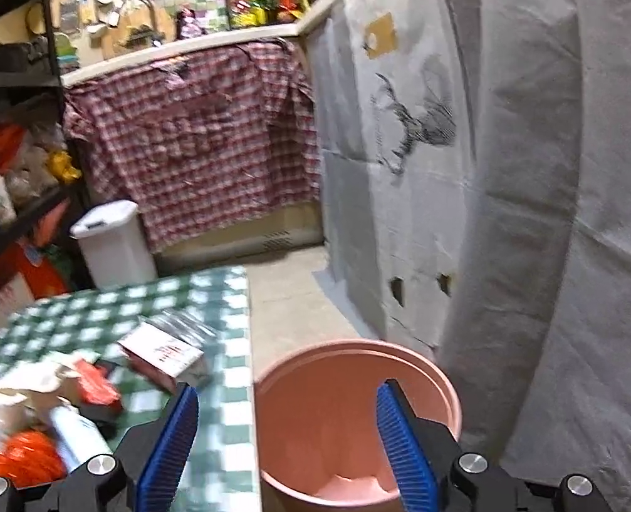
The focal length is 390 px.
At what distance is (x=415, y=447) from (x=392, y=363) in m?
0.432

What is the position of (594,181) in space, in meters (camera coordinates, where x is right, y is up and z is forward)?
(0.229, 0.068, 0.251)

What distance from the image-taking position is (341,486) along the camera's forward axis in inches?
22.60

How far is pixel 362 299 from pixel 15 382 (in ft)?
2.648

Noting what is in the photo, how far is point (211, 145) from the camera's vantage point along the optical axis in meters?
1.207

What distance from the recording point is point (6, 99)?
863 millimetres

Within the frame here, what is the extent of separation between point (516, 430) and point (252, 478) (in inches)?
12.16

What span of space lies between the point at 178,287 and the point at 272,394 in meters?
0.270

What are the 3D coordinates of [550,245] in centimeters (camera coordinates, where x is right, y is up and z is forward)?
(21.9, 1.6, 31.1)

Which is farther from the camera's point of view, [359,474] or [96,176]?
[96,176]

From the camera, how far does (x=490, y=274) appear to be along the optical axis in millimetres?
365

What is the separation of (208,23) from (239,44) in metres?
0.664

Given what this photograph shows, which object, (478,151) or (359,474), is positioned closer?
(478,151)

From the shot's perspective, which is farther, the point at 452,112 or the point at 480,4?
the point at 452,112

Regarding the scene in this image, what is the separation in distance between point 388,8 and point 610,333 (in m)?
0.491

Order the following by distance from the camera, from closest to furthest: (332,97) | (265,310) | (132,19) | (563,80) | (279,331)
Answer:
(563,80) < (332,97) < (279,331) < (265,310) < (132,19)

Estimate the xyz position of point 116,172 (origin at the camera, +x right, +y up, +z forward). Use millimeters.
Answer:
(-660, 297, 1151)

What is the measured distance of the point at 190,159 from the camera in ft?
3.953

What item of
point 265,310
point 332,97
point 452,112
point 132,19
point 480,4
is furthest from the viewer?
point 132,19

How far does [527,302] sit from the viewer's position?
341mm

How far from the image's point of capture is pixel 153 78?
3.517ft

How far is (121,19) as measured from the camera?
126.9 centimetres

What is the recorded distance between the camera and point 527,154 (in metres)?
0.304
